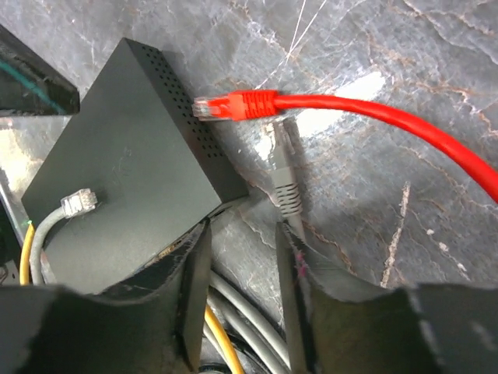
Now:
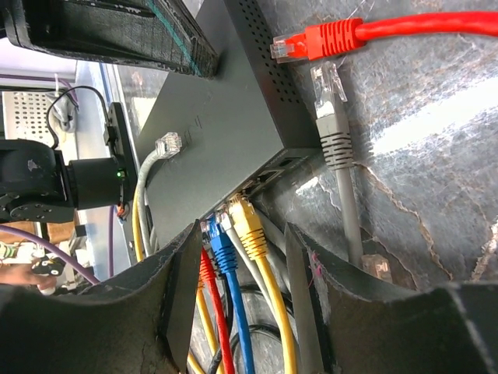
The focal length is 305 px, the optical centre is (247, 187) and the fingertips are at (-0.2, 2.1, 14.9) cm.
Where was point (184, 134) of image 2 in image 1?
[97, 190]
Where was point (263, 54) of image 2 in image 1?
[183, 112]
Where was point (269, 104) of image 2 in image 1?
[199, 160]
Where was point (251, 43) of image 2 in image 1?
[170, 101]
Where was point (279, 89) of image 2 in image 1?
[204, 146]
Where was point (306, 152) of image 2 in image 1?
[238, 200]
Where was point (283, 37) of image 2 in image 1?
[205, 98]
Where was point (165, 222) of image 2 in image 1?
[78, 284]
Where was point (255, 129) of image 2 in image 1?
[187, 184]
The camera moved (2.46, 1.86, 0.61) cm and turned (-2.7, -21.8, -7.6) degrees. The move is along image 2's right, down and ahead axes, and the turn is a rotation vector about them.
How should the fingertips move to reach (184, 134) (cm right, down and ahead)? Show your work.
Match in image 1: (97, 190)
Lens distortion: small
With the camera's turn undone = (97, 190) rotated by (2.7, 21.8, 7.6) degrees = (225, 165)
Parallax in x = 225 − 184 = 41 px
Pixels from centre = 225 − 247 = -22 px
Depth = (focal length × move right − pixels from centre × move ahead) ÷ parallax = (305 × 2.46 − (-22) × 0.61) ÷ 41 = (750.3 − (-13.42)) ÷ 41 = 763.72 ÷ 41 = 18.6 cm
Right of the camera = (x − centre x) × depth ÷ focal length = (184 − 247) × 18.6 ÷ 305 = -3.8 cm
Down from the camera = (y − centre y) × depth ÷ focal length = (134 − 187) × 18.6 ÷ 305 = -3.2 cm
From the fingertips = (right, down, depth) − fingertips = (-3.8, -3.2, 18.6) − (-0.2, 2.1, 14.9) = (-3.6, -5.3, 3.7) cm
Between the fingers? no
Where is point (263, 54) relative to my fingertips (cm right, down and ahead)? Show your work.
Match in image 1: (183, 112)
Lens distortion: small
With the camera's turn undone = (183, 112) rotated by (2.7, 21.8, 7.6) degrees = (312, 96)
Parallax in x = 312 − 263 = 49 px
Pixels from centre = 312 − 247 = 65 px
Depth = (focal length × move right − pixels from centre × move ahead) ÷ parallax = (305 × 2.46 − 65 × 0.61) ÷ 49 = (750.3 − 39.65) ÷ 49 = 710.65 ÷ 49 = 14.5 cm
Right of the camera = (x − centre x) × depth ÷ focal length = (263 − 247) × 14.5 ÷ 305 = 0.8 cm
Down from the camera = (y − centre y) × depth ÷ focal length = (54 − 187) × 14.5 ÷ 305 = -6.3 cm
From the fingertips = (right, down, depth) − fingertips = (0.8, -6.3, 14.5) − (-0.2, 2.1, 14.9) = (1.0, -8.4, -0.4) cm
Between the fingers? no
